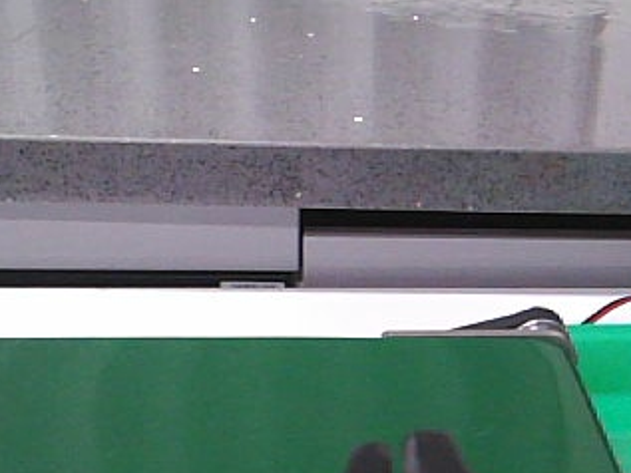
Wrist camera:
Operator: So how far away from us is the surface at (399,452) in this picture, in inches? Round it. Digits only.
Robot: 13
Operator: At what distance from the camera does the surface at (426,165) appear, in inches? Round it. Digits only.
Robot: 21
Operator: Which of the surface at (287,370) and the green belt near (160,468) is the camera farther from?
Robot: surface at (287,370)
